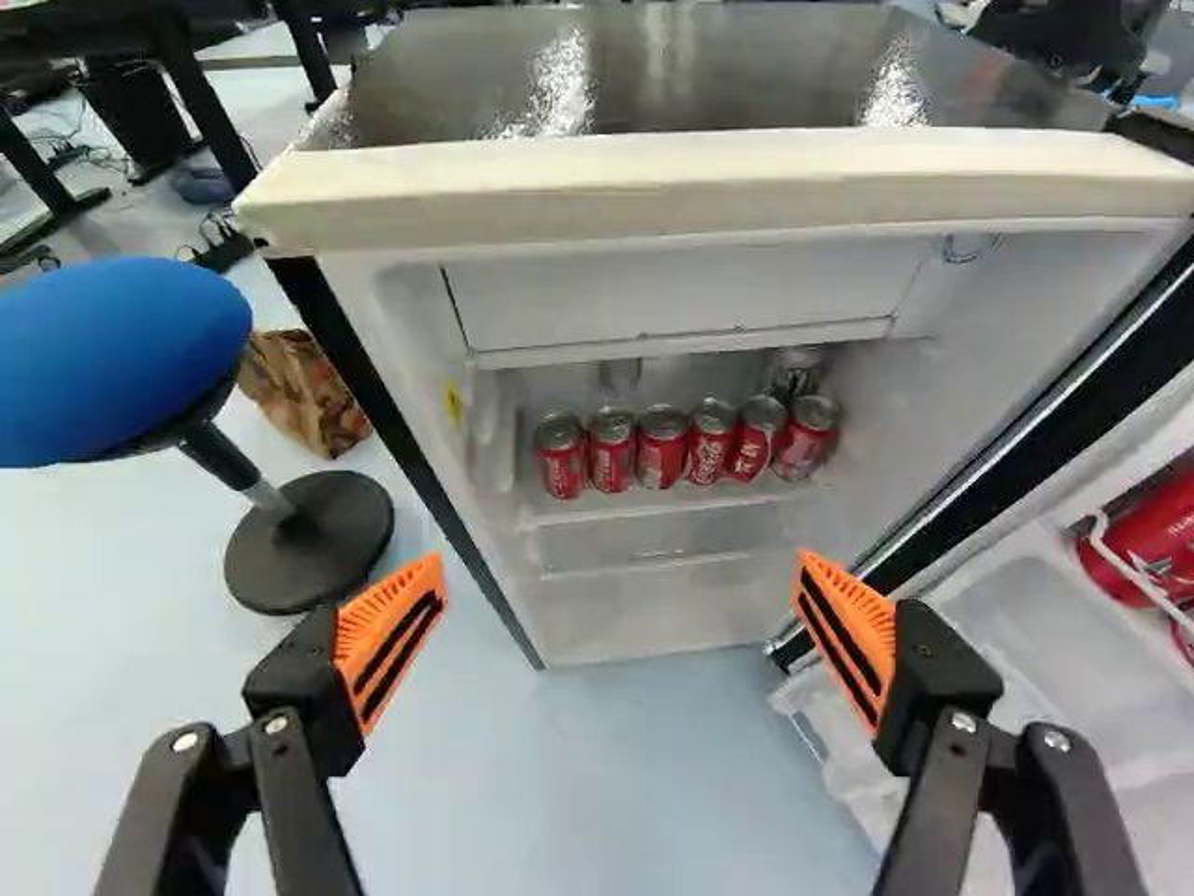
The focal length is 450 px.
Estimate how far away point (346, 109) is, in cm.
22.3
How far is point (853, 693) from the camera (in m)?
0.136
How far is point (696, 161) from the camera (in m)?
0.180
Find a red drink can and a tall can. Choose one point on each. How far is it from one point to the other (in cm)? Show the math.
Red drink can: at (610, 428), depth ≈ 49.2 cm
Tall can: at (803, 443), depth ≈ 50.7 cm
Gap in the image plane ≈ 21.9 cm
Depth gap = 50.7 - 49.2 = 1.5 cm
Distance = √(gap in the image plane² + depth gap²) = √(21.9² + 1.5²) = 22.0 cm
